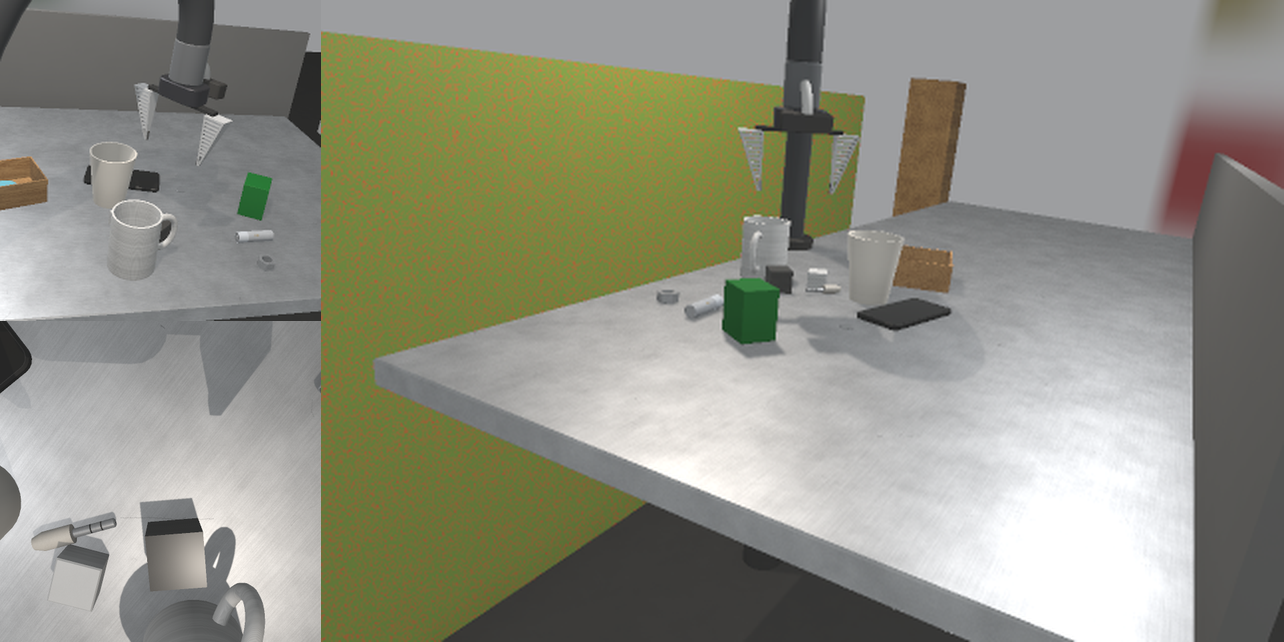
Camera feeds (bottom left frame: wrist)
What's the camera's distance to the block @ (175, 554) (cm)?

21.0 cm

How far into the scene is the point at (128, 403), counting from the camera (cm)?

23.3 cm

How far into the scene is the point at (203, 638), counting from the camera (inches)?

8.0 in

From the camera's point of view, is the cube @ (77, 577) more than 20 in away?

No

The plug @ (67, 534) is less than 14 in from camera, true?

Yes

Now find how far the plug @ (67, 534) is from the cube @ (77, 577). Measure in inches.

1.2 in

